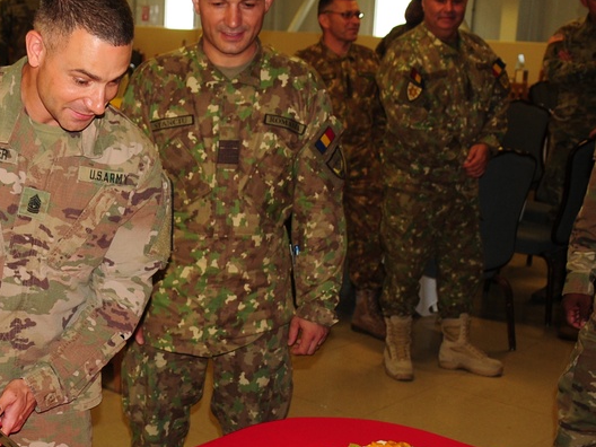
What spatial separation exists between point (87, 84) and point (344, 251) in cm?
107

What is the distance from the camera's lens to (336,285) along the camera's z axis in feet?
8.22

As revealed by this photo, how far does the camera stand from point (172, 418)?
8.14ft

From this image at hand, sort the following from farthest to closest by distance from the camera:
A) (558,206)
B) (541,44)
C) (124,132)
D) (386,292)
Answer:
1. (541,44)
2. (558,206)
3. (386,292)
4. (124,132)

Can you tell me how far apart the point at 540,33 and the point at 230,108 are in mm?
10487

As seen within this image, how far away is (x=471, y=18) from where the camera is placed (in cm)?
1280

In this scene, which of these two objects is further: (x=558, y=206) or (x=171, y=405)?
(x=558, y=206)

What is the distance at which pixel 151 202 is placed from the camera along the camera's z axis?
187 cm

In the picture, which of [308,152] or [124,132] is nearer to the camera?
[124,132]

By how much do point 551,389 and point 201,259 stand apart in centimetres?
273

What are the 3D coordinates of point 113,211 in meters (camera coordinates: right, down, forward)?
(-0.37, -0.02, 1.83)

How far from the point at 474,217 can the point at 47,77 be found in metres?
3.28

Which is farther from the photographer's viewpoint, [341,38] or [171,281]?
[341,38]

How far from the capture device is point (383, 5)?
44.7 ft

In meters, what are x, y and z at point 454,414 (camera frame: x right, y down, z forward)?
(0.71, 0.87, 4.27)

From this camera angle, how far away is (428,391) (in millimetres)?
4538

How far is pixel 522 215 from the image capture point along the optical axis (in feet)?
18.2

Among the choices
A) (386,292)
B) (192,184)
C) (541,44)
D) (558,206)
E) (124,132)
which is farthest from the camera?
(541,44)

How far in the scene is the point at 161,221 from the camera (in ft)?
6.28

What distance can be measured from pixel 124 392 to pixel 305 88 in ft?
3.16

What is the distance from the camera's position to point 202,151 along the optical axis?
2.40 m

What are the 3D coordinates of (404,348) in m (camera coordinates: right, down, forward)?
(0.53, 0.63, 4.72)

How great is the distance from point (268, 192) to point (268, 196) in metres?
0.01
